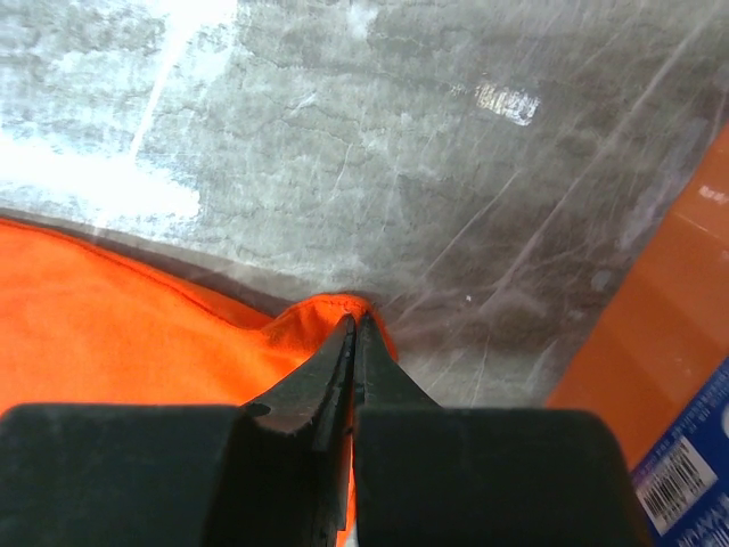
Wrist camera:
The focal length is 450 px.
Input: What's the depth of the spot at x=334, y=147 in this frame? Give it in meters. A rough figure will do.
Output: 0.13 m
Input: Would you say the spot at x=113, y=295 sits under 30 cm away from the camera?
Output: yes
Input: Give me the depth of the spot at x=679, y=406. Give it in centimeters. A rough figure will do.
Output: 9 cm
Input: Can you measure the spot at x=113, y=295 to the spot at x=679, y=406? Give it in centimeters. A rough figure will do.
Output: 16 cm
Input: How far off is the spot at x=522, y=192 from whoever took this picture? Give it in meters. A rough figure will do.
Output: 0.14 m
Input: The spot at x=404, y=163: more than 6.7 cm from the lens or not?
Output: yes
